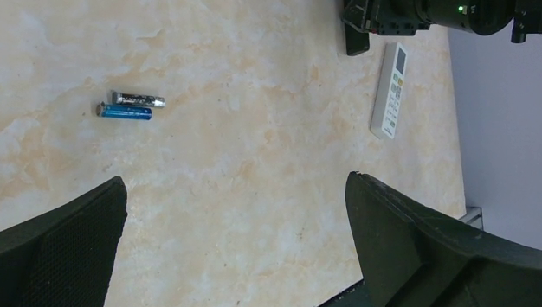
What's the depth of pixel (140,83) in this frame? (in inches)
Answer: 11.9 inches
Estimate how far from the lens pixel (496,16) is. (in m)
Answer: 0.317 metres
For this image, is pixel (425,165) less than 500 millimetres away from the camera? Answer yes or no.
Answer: no
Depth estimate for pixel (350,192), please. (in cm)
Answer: 15.5 centimetres
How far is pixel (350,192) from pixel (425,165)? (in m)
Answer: 0.558 metres
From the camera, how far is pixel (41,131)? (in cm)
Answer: 25.1 centimetres
